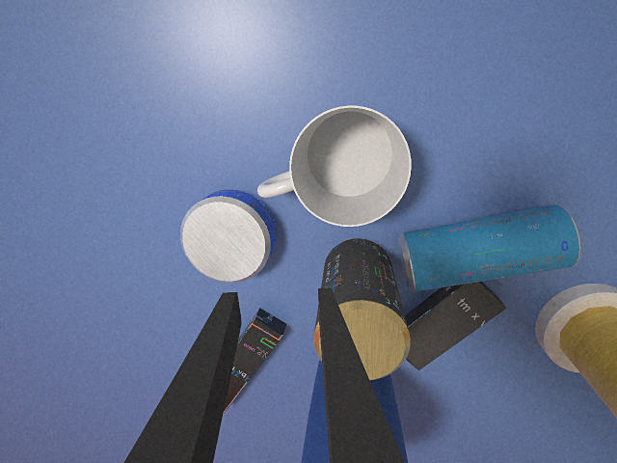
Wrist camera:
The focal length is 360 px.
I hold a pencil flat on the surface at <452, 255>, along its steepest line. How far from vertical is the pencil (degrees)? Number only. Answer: 65
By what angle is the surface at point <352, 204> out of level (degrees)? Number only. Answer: 85
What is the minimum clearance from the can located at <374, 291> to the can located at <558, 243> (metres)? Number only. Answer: 0.01
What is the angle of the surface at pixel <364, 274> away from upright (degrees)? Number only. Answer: 0
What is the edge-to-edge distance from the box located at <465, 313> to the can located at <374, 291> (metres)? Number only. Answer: 0.04
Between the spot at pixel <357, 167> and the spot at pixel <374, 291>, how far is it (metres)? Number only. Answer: 0.12
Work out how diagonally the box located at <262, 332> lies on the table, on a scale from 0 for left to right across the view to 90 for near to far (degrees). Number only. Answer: 58
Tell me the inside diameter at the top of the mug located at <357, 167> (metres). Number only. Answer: 0.08
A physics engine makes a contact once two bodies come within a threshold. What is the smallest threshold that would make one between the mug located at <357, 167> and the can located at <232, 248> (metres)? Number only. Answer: 0.02
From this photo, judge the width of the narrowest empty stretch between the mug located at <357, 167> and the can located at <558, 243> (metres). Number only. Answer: 0.04
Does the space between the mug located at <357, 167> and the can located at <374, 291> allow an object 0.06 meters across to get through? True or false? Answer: false
